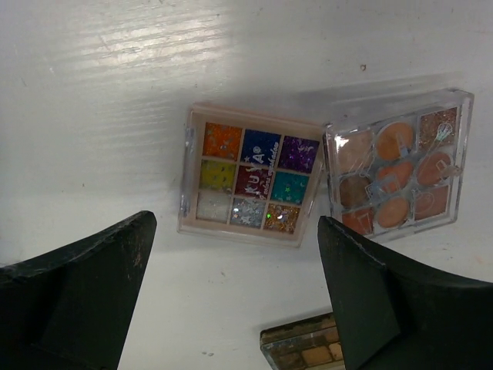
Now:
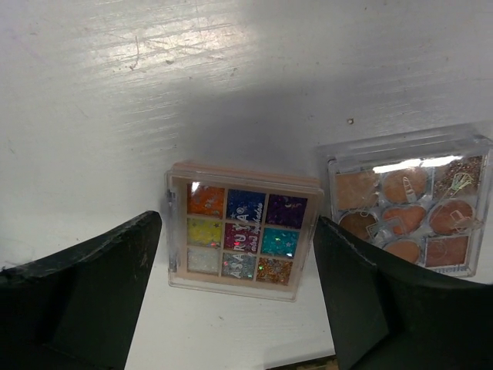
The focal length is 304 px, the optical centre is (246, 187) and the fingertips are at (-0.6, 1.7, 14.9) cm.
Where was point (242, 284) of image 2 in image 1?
[249, 233]
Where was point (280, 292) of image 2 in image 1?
[285, 241]
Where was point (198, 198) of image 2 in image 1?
[214, 139]
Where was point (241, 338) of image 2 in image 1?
[241, 293]
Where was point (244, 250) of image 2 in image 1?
[255, 194]
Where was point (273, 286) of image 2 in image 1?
[279, 235]
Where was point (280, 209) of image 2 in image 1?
[293, 152]
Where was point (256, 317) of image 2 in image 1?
[258, 270]
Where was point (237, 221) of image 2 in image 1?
[250, 164]
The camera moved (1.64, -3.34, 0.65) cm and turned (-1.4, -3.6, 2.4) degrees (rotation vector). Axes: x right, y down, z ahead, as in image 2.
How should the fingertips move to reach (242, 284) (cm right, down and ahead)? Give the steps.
Same point in image 1: (249, 233)
Lens distortion: small
Without the rotation = (249, 233) rotated by (1.4, 3.6, -2.4) degrees = (270, 225)
Parallax in y = 225 - 284 = -59 px
Pixels from centre = 225 - 187 = 38 px
Depth = (focal length × move down - pixels from centre × move ahead) / parallax = (304 × (-3.34) - 38 × 0.65) / (-59) = (-1015.36 - 24.7) / (-59) = -1040.06 / (-59) = 17.6 cm
Right of the camera = (x - centre x) × depth / focal length = (242 - 246) × 17.6 / 304 = -0.2 cm
Down from the camera = (y - centre y) × depth / focal length = (284 - 187) × 17.6 / 304 = 5.6 cm
Offset = (right, down, depth) - fingertips = (-0.2, 5.6, 17.6) - (-0.6, 1.7, 14.9) = (0.4, 3.9, 2.7) cm
Would closing now pinch that exact spot? no
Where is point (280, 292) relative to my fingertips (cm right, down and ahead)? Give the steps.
Same point in image 1: (285, 241)
Lens distortion: small
Without the rotation = (285, 241) rotated by (1.4, 3.6, -2.4) degrees = (306, 232)
Parallax in y = 232 - 292 = -60 px
Pixels from centre = 232 - 187 = 45 px
Depth = (focal length × move down - pixels from centre × move ahead) / parallax = (304 × (-3.34) - 45 × 0.65) / (-60) = (-1015.36 - 29.25) / (-60) = -1044.61 / (-60) = 17.4 cm
Right of the camera = (x - centre x) × depth / focal length = (280 - 246) × 17.4 / 304 = 1.9 cm
Down from the camera = (y - centre y) × depth / focal length = (292 - 187) × 17.4 / 304 = 6.0 cm
Offset = (right, down, depth) - fingertips = (1.9, 6.0, 17.4) - (-0.6, 1.7, 14.9) = (2.5, 4.3, 2.5) cm
Would closing now pinch that exact spot? no
